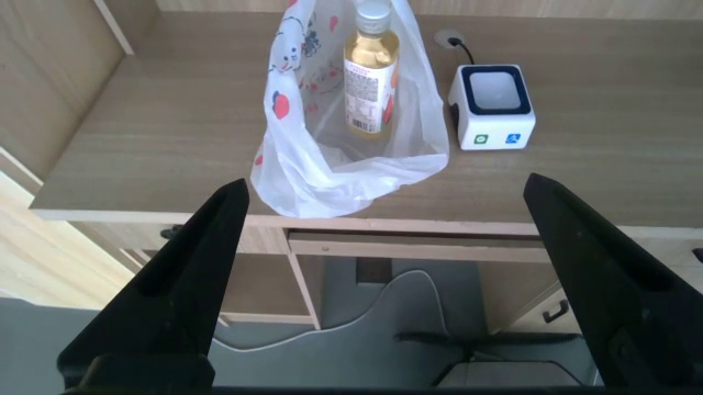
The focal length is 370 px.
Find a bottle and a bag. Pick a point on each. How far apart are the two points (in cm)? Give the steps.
Bottle: at (371, 47), depth ≈ 42.2 cm
Bag: at (323, 171), depth ≈ 36.9 cm
Offset across the image ≈ 15.8 cm
Depth offset = 42.2 − 36.9 = 5.3 cm
Total distance = √(offset across the image² + depth offset²) = √(15.8² + 5.3²) = 16.7 cm
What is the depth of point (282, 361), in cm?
103.1
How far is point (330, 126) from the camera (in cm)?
54.8
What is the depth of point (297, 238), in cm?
55.4
